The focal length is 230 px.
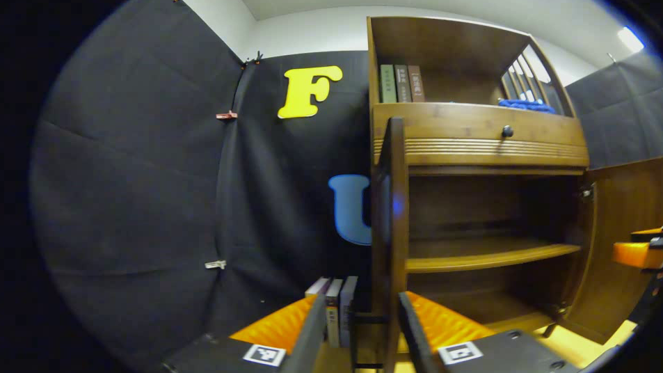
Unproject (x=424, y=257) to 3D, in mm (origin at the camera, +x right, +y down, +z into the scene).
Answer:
(215, 192, 465)

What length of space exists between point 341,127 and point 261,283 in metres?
0.85

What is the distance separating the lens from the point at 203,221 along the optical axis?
2.507ft

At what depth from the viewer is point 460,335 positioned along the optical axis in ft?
0.20

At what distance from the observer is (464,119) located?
0.39 metres

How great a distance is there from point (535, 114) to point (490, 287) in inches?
28.46

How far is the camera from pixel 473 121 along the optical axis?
379 mm

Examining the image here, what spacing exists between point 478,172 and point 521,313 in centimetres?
56.6

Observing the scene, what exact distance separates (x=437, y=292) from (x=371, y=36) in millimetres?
1006

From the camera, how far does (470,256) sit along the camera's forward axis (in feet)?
1.38

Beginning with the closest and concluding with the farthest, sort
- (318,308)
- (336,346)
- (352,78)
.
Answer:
(318,308) → (336,346) → (352,78)

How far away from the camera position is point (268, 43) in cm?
108.9

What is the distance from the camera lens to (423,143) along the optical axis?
1.318ft

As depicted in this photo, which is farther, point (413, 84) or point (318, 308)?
point (413, 84)

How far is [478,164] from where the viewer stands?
368 mm

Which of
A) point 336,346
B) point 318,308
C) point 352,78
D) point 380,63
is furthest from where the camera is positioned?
point 352,78

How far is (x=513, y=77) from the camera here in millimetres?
584

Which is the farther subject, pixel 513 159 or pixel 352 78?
pixel 352 78

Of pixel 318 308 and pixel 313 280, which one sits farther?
pixel 313 280

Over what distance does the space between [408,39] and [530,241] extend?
0.87 meters

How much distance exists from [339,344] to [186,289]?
56.6 centimetres

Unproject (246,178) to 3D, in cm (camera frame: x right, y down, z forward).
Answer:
(-37.2, -4.0, 92.3)

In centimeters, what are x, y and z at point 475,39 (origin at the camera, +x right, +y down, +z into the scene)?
(49.0, -61.4, 50.2)
